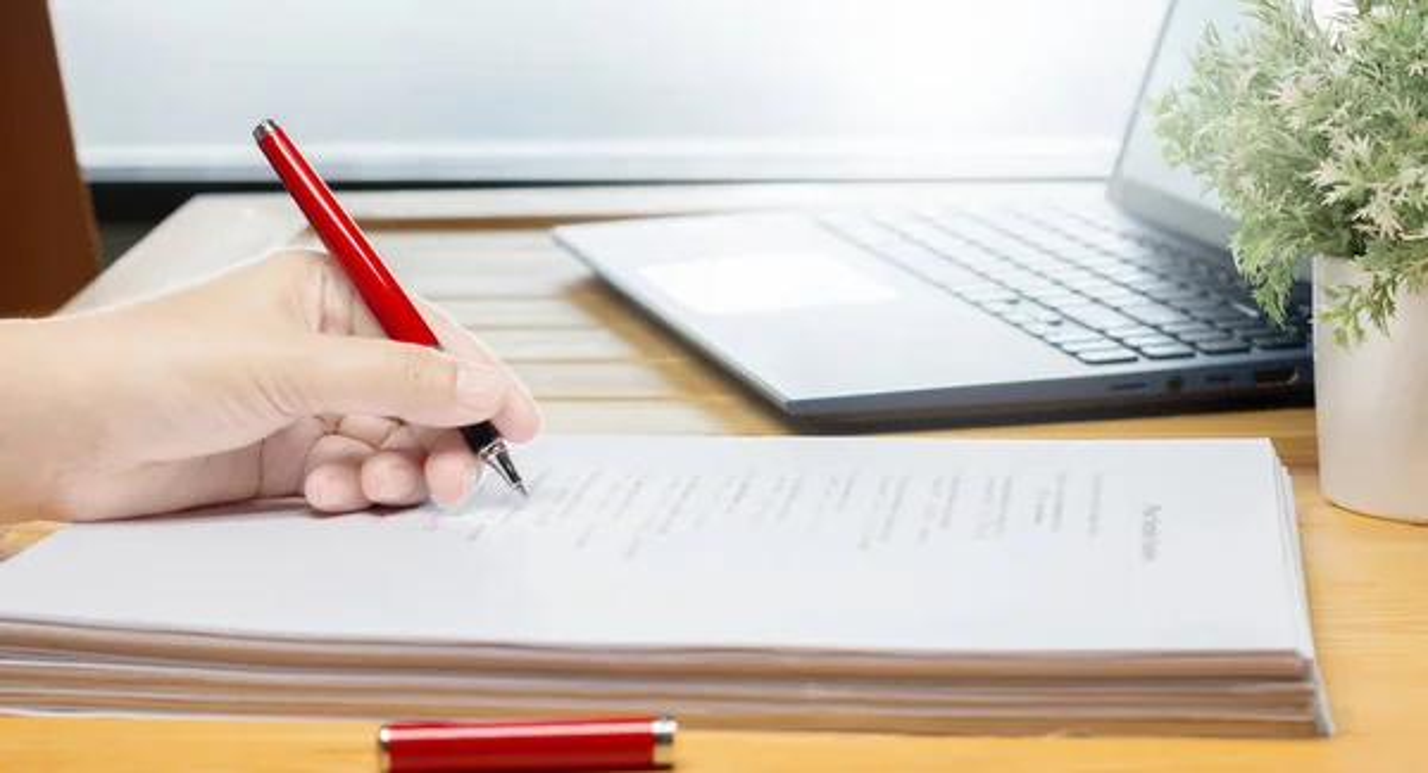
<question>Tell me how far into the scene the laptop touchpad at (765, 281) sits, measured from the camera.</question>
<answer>99 cm</answer>
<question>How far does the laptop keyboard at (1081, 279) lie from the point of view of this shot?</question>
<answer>96 cm</answer>
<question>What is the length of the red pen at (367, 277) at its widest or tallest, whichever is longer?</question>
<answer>13 cm</answer>
